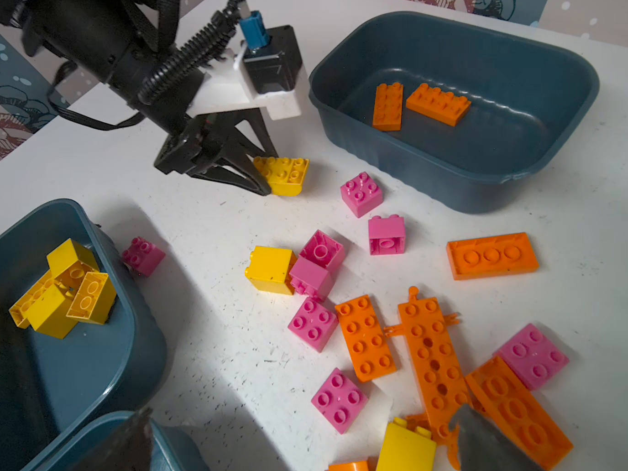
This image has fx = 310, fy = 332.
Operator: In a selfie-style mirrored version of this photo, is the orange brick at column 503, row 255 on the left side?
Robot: yes
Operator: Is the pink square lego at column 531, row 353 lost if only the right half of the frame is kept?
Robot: no
